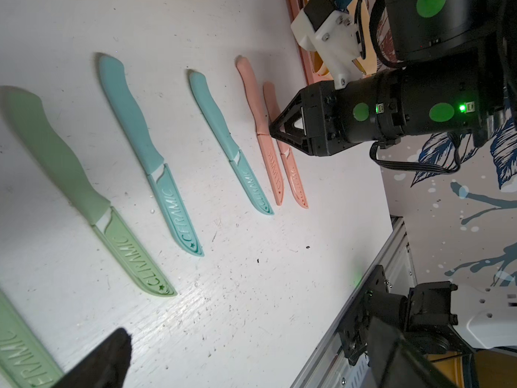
[request] Up or down relative to the camera picture to get the arm pointing at the green knife @ (26, 117)?
1) down 2) up
[reply] 2)
[request] So is the green knife @ (26, 117) left of the fingers, or right of them?
1) left 2) right
[reply] 1)
